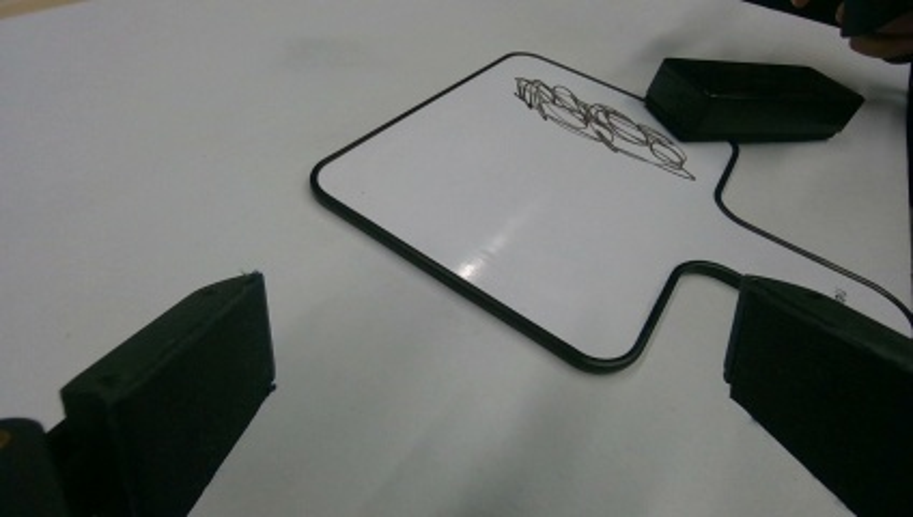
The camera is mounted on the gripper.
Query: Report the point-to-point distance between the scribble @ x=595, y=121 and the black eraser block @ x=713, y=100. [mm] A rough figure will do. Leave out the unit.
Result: 63
